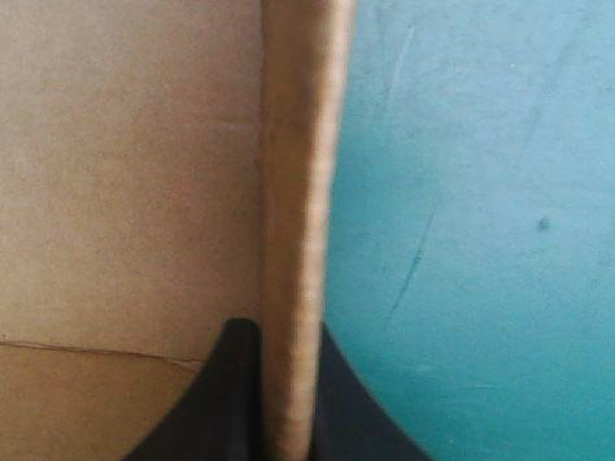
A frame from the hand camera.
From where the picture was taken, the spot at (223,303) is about eighteen centimetres away.
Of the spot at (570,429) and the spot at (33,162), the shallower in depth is the spot at (33,162).
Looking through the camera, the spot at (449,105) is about eighteen centimetres away.
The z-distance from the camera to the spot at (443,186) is nineteen centimetres.
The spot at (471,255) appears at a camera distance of nineteen centimetres.
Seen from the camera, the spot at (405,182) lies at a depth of nineteen centimetres.
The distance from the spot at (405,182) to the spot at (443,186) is one centimetre.
